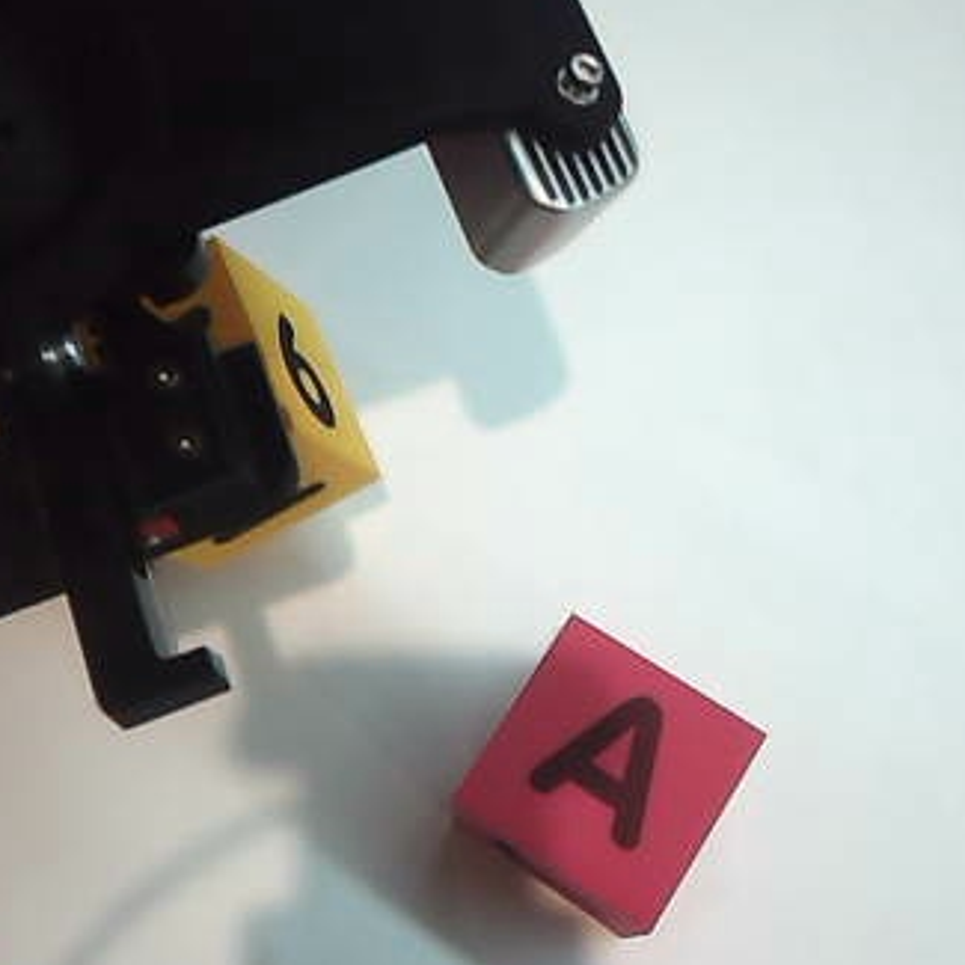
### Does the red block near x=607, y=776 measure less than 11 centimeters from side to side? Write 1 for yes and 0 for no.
1

